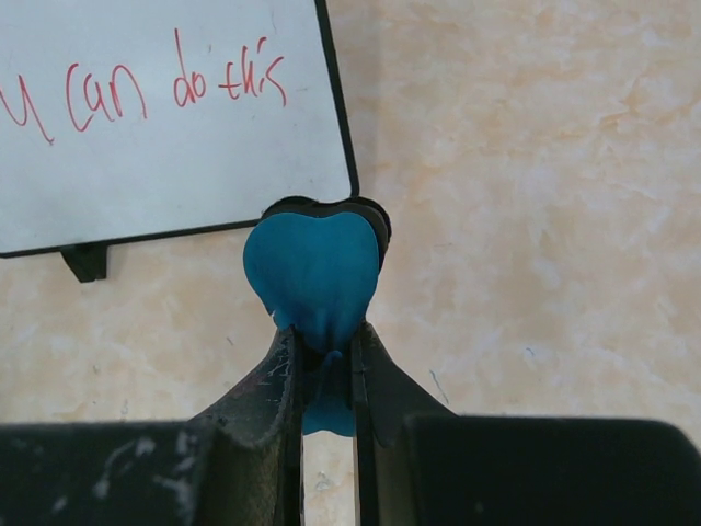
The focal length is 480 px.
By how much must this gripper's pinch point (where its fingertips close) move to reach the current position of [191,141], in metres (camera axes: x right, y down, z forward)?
(-0.096, -0.097, 0.148)

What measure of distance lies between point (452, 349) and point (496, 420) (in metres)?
0.301

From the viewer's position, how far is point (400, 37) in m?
0.393

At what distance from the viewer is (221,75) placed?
0.270m

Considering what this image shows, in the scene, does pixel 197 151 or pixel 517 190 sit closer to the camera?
pixel 197 151

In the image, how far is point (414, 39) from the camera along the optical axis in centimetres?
39.1

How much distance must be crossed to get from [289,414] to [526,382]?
273 mm

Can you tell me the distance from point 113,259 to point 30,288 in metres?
0.072

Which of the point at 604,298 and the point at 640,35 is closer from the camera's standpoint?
the point at 604,298

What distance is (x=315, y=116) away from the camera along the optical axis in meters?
0.285

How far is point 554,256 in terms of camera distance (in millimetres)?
333

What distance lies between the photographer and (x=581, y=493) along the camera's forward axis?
0.031 metres

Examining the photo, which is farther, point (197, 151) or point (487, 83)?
point (487, 83)

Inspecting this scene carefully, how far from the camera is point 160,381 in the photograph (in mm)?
344

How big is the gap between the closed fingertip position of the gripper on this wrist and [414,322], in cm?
19.2

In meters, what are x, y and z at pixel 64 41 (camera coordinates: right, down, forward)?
(-0.159, -0.123, 0.261)

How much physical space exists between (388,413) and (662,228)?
0.332 meters

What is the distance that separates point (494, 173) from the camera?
13.94 inches

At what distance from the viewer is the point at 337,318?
0.383 feet

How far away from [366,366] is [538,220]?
277 mm

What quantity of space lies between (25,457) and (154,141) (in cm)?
29.8

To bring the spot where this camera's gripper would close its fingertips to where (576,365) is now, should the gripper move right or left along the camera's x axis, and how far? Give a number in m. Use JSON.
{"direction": "right", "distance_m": 0.155}

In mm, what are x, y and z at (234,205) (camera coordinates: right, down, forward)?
(-80, -40, 327)

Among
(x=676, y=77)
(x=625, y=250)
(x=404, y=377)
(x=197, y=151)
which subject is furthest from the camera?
(x=676, y=77)

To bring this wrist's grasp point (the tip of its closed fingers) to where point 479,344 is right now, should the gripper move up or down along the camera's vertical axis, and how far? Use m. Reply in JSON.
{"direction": "down", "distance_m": 0.035}

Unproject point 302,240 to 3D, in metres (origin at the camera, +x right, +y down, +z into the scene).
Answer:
(-0.012, -0.006, 0.118)

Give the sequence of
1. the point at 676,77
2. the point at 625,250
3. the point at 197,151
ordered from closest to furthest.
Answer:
the point at 197,151
the point at 625,250
the point at 676,77
